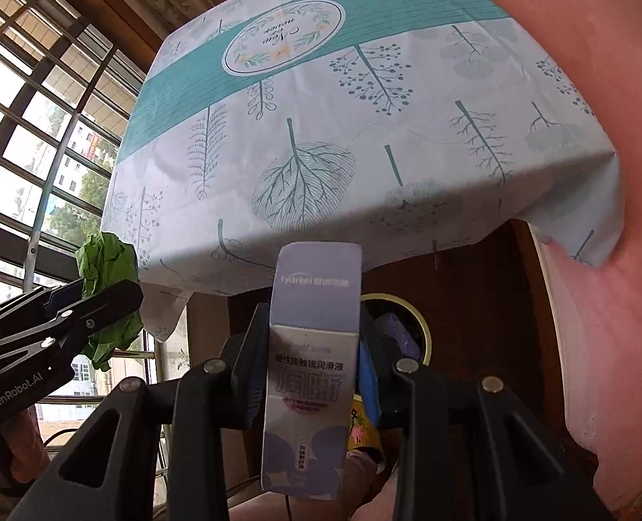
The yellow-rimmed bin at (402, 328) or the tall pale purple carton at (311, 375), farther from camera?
the yellow-rimmed bin
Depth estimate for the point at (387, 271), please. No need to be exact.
0.89 m
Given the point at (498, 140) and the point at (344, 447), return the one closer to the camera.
the point at (344, 447)
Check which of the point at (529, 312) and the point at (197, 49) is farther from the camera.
the point at (529, 312)
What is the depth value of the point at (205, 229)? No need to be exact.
0.28 m
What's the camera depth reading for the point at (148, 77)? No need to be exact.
0.47 m
